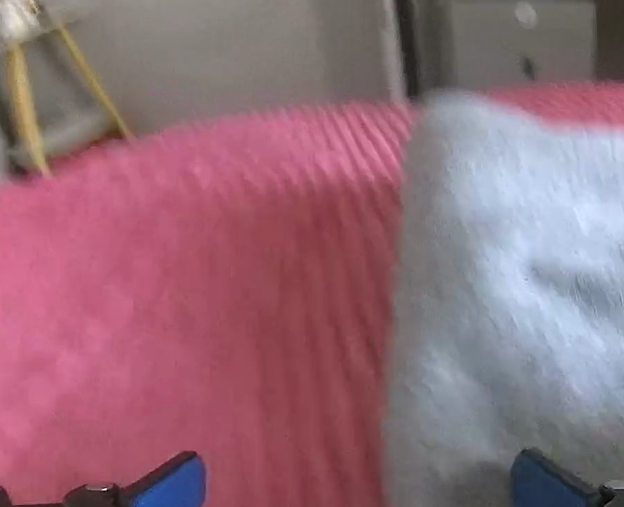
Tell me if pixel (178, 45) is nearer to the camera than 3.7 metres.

yes

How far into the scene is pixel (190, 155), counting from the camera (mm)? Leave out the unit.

434

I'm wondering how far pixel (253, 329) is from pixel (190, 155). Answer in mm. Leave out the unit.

228

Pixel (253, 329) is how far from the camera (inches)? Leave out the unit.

10.1

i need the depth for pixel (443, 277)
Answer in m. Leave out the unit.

0.167

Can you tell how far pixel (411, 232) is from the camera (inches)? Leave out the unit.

7.3

